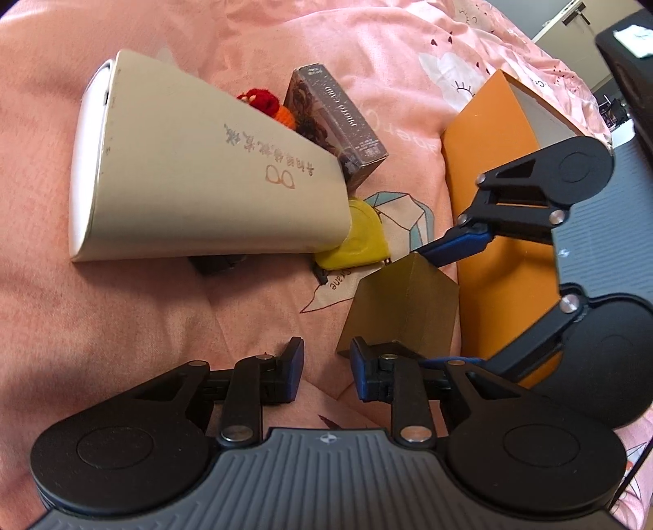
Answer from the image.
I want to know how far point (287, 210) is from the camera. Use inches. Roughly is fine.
roughly 5in
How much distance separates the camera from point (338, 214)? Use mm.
roughly 170mm
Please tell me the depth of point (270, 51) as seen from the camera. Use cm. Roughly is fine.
roughly 21cm
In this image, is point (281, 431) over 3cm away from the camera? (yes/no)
yes
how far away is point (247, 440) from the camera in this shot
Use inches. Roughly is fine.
roughly 2in
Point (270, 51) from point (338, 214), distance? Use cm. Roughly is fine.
roughly 17cm
